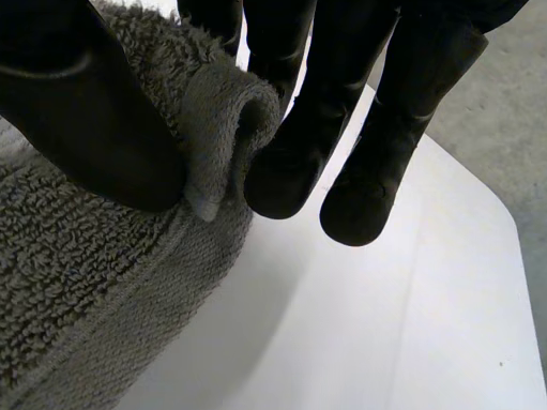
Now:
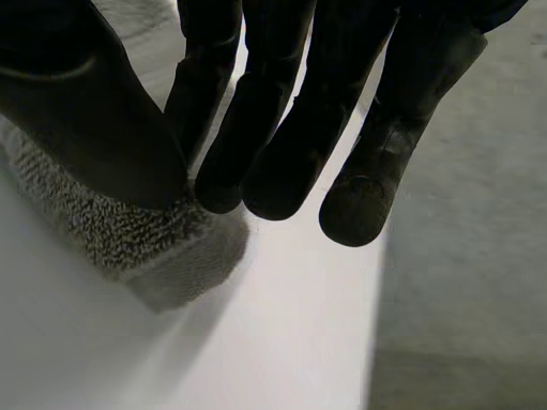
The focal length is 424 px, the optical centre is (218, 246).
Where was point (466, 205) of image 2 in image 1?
out of view
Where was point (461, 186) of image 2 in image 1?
out of view
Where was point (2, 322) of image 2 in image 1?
out of view
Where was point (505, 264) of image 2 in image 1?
out of view
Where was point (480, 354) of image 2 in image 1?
out of view
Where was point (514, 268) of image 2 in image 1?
out of view
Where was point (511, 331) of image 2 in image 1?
out of view
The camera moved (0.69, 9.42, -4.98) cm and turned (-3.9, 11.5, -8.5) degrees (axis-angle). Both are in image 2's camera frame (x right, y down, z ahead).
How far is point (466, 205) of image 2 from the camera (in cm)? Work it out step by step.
In image 1: out of view, so can't triangulate
Estimated depth ≈ 61.3 cm
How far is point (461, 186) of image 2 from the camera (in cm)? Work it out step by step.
In image 1: out of view, so can't triangulate
Estimated depth ≈ 60.3 cm
